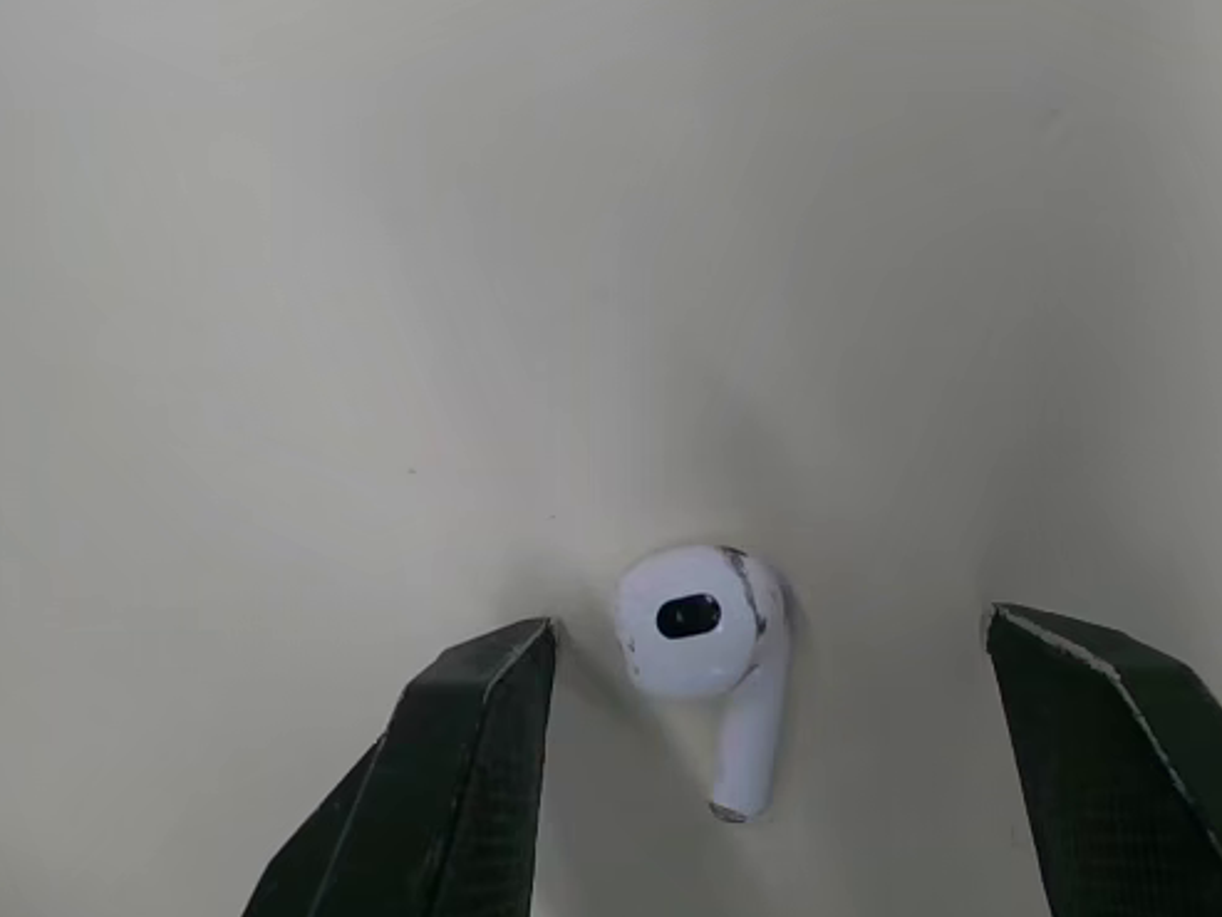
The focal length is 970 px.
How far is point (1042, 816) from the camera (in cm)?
9.1
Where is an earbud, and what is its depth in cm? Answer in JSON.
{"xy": [702, 608], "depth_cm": 10.4}
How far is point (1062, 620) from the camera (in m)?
0.097
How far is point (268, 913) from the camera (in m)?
0.063
